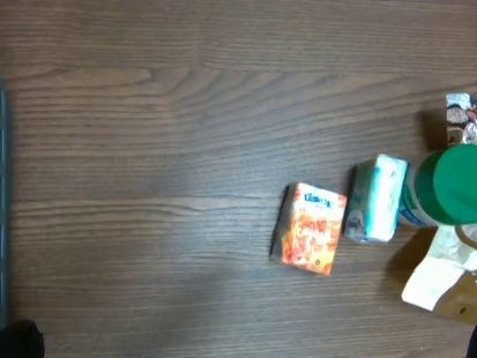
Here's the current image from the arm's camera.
The width of the packet at (313, 209) is 0.055 metres.
The Euclidean distance from the packet at (313, 209) to the round green lid at (460, 174) measures 0.121 metres.
